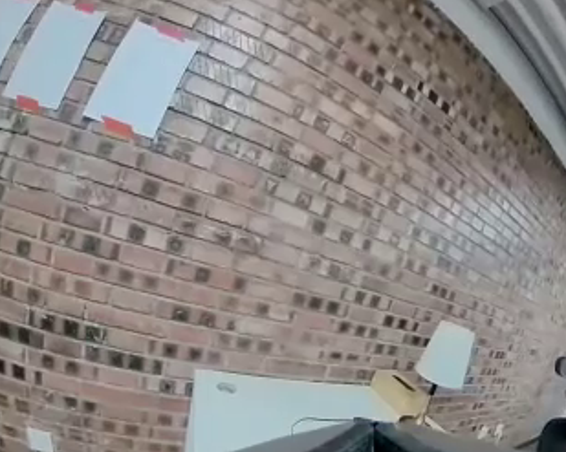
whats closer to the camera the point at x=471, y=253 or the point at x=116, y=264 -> The point at x=116, y=264
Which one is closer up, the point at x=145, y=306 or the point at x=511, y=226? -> The point at x=145, y=306
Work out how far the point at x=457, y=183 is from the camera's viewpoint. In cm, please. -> Roughly 103.0 cm
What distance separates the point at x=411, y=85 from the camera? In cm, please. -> Roughly 95.6 cm
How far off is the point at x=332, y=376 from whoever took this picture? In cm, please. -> Roughly 91.1 cm
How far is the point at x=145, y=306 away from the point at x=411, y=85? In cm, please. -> Roughly 115.5 cm
